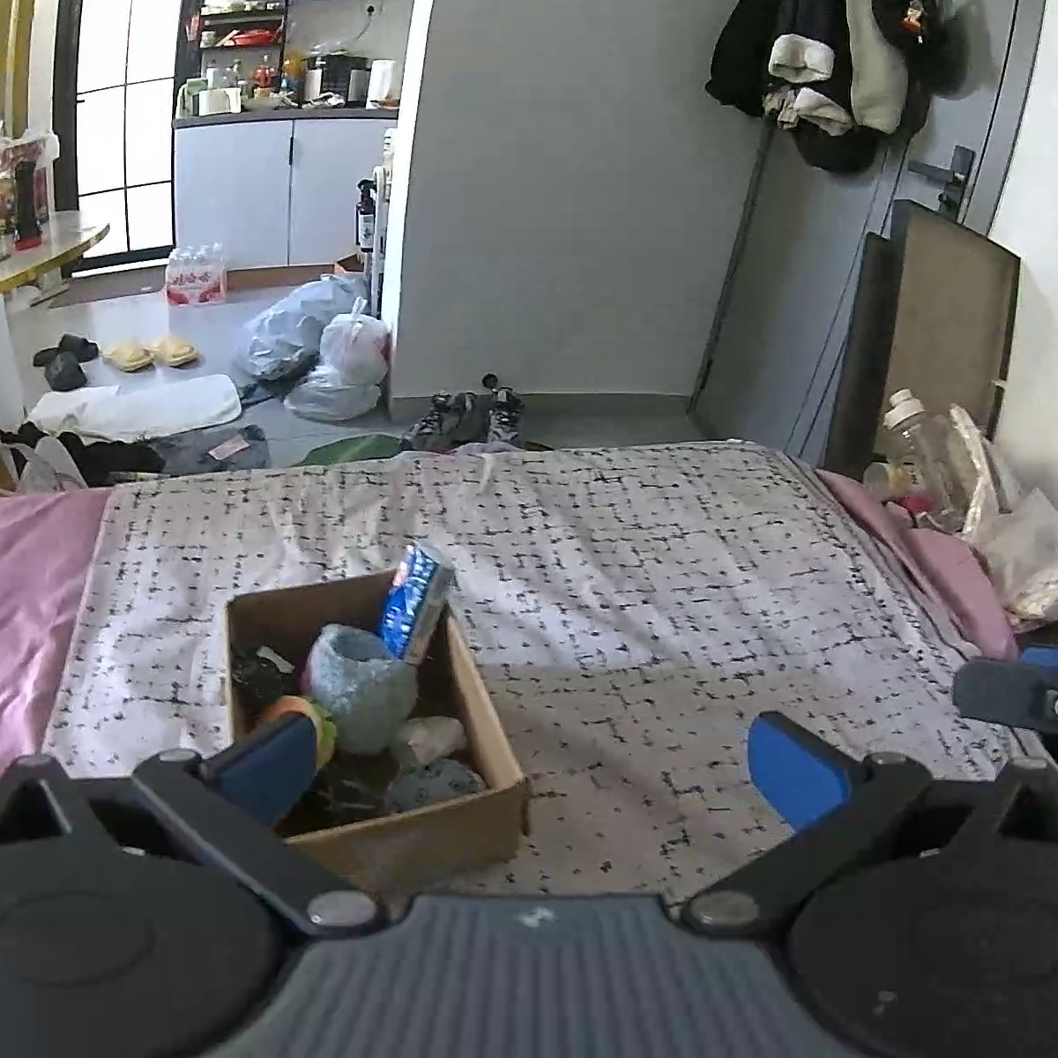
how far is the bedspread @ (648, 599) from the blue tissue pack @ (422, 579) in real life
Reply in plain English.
The straight-line distance between the blue tissue pack @ (422, 579) and the bedspread @ (648, 599) is 285 millimeters.

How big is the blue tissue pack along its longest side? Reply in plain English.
The maximum extent of the blue tissue pack is roughly 76 millimeters.

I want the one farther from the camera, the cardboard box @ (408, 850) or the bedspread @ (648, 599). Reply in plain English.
When the cardboard box @ (408, 850) and the bedspread @ (648, 599) are compared by camera distance, the farther is the bedspread.

